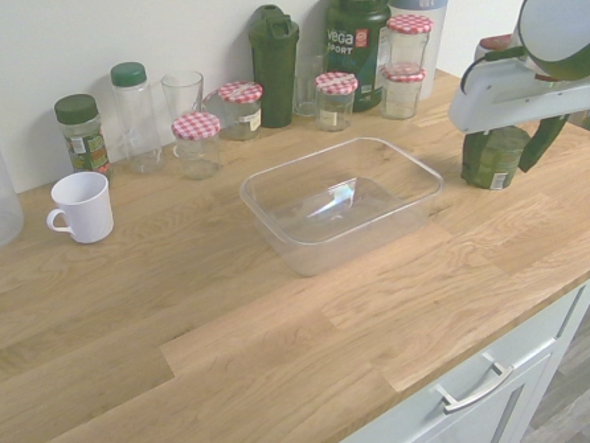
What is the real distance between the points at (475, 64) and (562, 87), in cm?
12.4
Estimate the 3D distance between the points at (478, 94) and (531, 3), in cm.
14.5
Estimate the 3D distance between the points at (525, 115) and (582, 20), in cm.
22.9
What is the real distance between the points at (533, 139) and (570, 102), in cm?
7.6
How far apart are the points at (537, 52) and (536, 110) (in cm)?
19.6
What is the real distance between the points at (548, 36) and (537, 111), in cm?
21.5
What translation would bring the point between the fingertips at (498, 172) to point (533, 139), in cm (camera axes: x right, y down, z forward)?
3.6, -4.2, -2.2
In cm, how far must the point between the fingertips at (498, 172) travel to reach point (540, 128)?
7.5
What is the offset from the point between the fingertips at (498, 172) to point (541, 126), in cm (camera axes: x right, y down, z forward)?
3.6, -5.7, -3.9
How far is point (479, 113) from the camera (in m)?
0.59
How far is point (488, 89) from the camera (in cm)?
57.1
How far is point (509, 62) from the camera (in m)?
0.57
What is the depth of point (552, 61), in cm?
43.4
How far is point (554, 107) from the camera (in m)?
0.62
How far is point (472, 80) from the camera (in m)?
0.57
